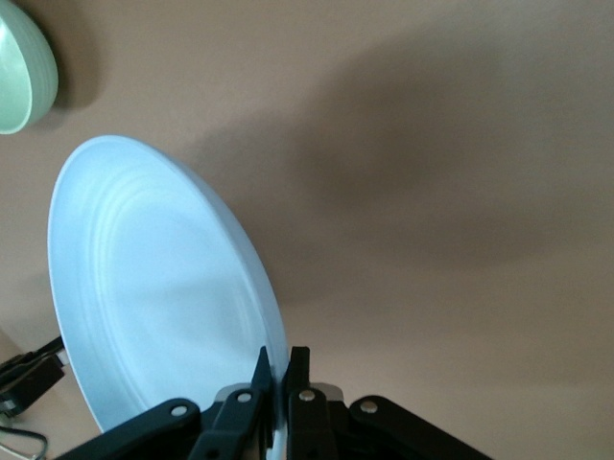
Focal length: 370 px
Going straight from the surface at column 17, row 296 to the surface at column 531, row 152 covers 0.769 m.
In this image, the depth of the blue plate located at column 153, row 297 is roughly 0.224 m.
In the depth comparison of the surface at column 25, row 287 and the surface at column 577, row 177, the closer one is the surface at column 577, row 177.
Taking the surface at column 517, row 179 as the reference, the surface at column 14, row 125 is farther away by 0.090 m.
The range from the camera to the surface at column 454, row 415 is 0.414 m.
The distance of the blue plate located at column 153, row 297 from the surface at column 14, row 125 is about 0.297 m.
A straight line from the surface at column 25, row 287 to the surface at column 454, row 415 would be 0.667 m long.
